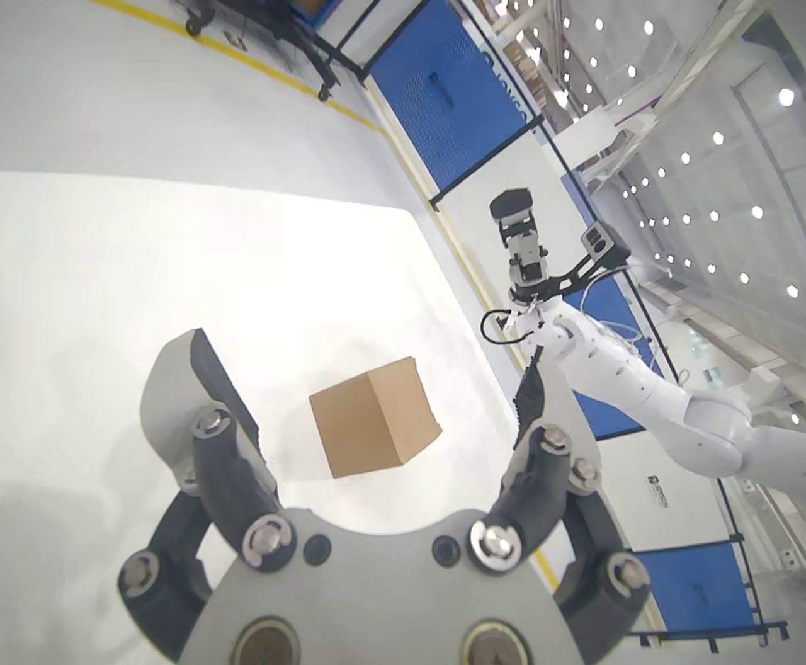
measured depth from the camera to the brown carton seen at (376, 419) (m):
0.245
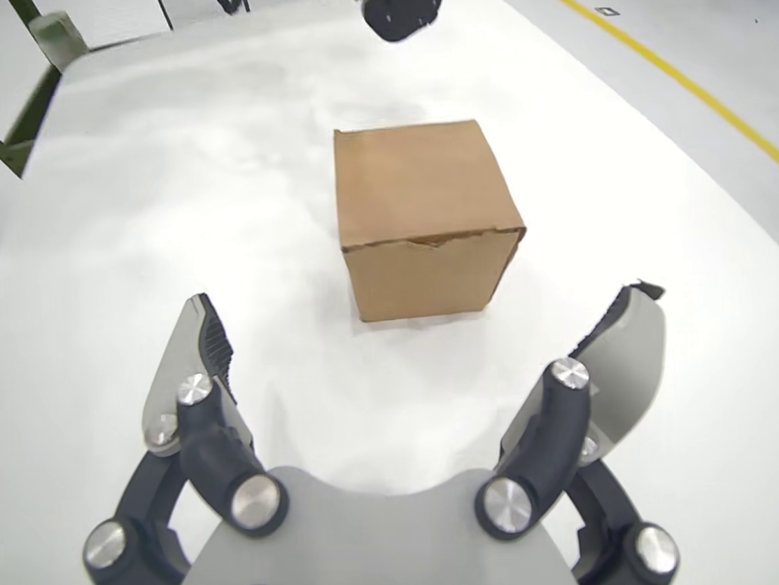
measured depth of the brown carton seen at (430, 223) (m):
0.150
